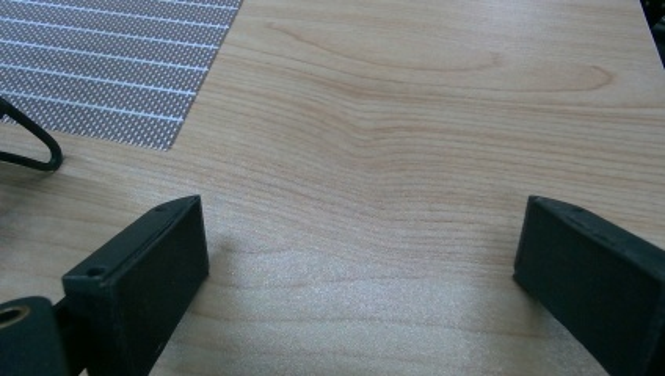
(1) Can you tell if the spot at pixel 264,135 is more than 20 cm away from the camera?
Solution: No.
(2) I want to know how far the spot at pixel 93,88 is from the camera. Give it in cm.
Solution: Approx. 13.2 cm.
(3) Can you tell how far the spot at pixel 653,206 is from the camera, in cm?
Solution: Approx. 11.0 cm.
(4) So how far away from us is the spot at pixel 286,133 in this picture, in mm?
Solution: Approx. 122 mm.
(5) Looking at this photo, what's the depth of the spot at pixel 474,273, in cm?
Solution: Approx. 10.0 cm.
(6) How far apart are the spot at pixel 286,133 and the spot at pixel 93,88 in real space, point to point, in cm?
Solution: Approx. 8.0 cm.
